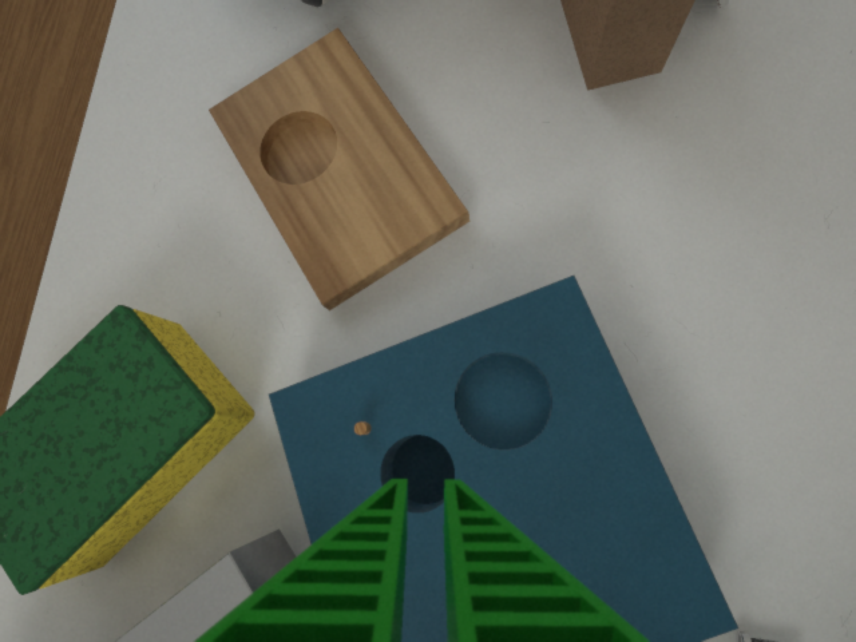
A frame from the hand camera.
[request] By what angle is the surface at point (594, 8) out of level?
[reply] 90°
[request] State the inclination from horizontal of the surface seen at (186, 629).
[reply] 0°
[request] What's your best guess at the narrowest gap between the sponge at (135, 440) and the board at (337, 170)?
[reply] 2.1 in
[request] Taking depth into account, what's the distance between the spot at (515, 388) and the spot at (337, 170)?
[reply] 4.9 in
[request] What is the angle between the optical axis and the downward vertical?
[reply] 14°
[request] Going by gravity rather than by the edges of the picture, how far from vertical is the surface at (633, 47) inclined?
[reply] 0°
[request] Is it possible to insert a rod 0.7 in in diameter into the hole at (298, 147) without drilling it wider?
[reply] Yes
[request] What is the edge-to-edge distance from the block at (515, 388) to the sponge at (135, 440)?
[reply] 0.7 in
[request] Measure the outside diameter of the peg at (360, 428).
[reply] 0.2 in
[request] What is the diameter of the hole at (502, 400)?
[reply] 1.4 in
